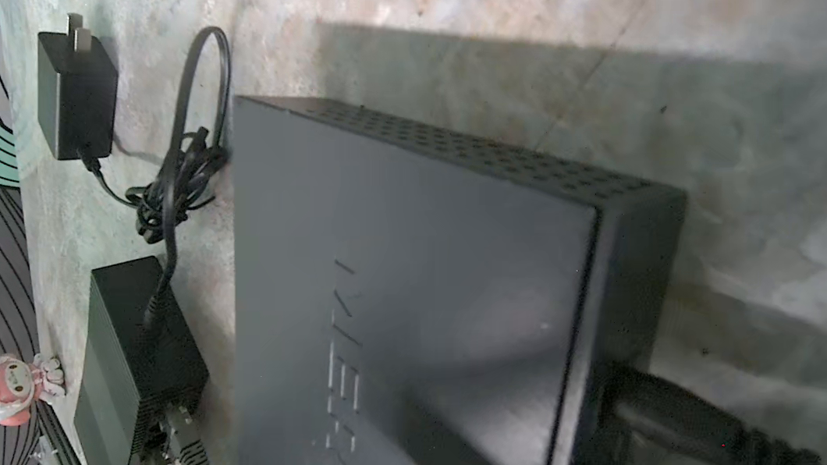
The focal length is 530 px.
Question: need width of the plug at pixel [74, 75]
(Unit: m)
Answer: 0.038

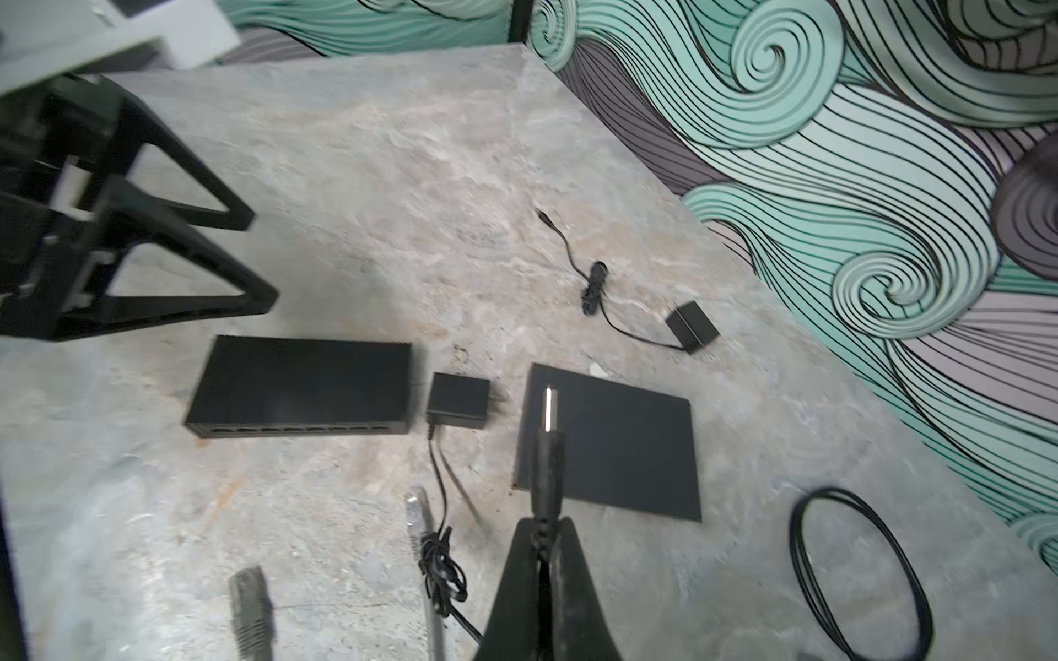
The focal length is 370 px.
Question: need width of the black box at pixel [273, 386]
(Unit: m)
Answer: 0.069

